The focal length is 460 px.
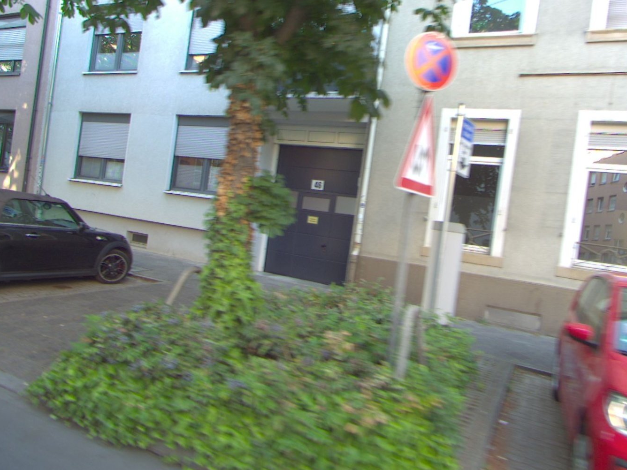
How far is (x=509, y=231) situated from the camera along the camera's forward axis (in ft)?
27.3

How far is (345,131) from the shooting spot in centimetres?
1041

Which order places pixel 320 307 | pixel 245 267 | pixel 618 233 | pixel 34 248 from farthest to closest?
pixel 618 233 > pixel 34 248 > pixel 320 307 > pixel 245 267

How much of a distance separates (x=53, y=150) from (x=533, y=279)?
1349cm

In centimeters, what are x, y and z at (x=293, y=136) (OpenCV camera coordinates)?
(-46, -223, 1086)

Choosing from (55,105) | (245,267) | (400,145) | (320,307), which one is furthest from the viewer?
(55,105)

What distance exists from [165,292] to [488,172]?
1114cm

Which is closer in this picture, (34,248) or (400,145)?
(34,248)

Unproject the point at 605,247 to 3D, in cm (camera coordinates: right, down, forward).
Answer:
(502, 21, 781)

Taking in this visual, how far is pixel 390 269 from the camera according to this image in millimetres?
9242

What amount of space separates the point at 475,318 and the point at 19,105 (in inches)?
584

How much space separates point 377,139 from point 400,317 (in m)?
5.06

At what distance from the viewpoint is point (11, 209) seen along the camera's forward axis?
689 centimetres

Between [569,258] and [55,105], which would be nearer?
[569,258]

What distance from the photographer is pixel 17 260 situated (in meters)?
6.67

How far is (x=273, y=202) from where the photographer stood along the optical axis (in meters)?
3.94

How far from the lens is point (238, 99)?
147 inches

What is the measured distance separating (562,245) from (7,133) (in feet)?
54.4

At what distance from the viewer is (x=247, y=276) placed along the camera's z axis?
397 centimetres

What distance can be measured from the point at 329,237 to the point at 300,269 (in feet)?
3.44

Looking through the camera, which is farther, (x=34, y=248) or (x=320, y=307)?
(x=34, y=248)

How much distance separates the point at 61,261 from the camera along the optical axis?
24.2 feet

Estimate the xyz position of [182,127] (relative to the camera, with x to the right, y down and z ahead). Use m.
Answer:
(-3.34, -2.65, 11.98)
